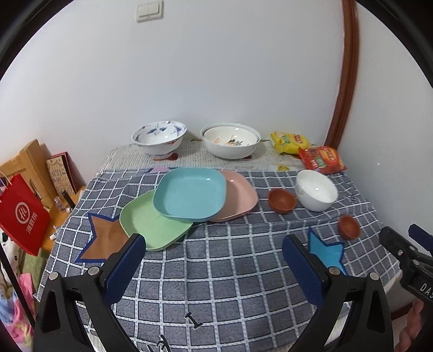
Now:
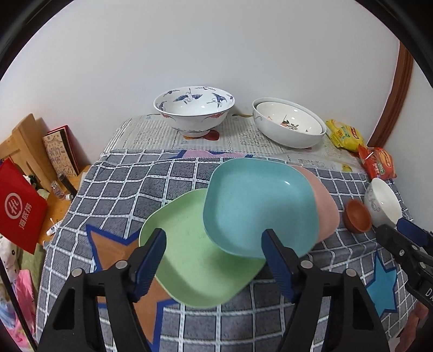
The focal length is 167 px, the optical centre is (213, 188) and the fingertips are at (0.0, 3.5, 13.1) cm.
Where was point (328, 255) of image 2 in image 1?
[245, 225]
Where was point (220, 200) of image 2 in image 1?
[167, 193]
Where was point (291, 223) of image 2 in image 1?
[208, 202]
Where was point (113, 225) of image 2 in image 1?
[105, 211]
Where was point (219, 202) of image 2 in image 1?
[166, 194]
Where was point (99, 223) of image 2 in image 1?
[96, 212]
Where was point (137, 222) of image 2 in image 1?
[119, 209]
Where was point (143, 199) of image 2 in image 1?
[124, 197]
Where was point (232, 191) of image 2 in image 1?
[174, 188]
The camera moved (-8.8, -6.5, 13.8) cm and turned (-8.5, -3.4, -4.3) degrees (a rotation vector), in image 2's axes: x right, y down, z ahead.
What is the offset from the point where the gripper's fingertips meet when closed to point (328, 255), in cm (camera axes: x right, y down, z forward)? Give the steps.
Match in image 1: (245, 225)
Lens distortion: too large to triangulate
Depth by eye: about 18.4 cm
Right of the camera: about 16.5 cm
Down from the camera: about 9.6 cm
From the fingertips = (right, down, depth) - fingertips = (16.5, 9.6, 18.4) - (0.0, 3.5, 13.1) = (16.5, 6.1, 5.3) cm
Between the fingers? no
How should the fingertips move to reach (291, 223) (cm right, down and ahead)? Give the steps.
Match in image 1: (208, 202)
Lens distortion: too large to triangulate
Depth by eye: about 19.4 cm
Right of the camera: about 9.9 cm
Down from the camera: about 4.4 cm
From the fingertips = (right, down, depth) - fingertips = (9.9, 4.4, 19.4) - (0.0, 3.5, 13.1) = (9.9, 0.9, 6.3) cm
Between the fingers? no
